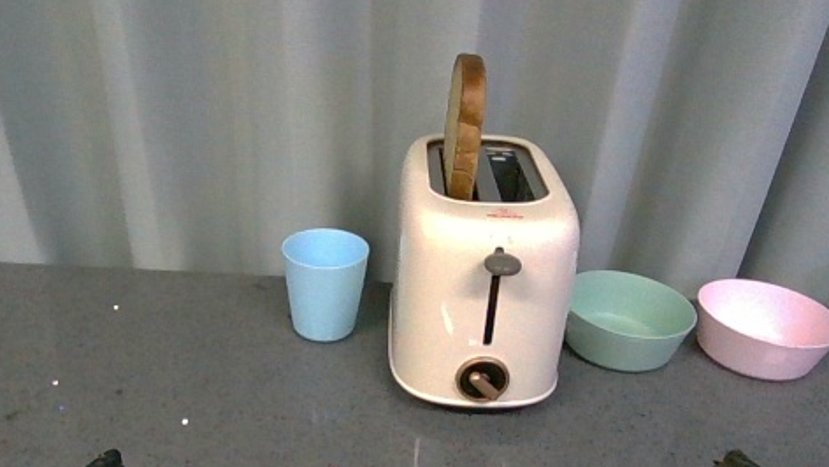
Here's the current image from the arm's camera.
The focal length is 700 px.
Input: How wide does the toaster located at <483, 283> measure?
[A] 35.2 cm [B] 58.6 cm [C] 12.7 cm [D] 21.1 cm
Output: C
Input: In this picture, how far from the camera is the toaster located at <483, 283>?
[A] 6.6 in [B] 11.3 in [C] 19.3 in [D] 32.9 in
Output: C
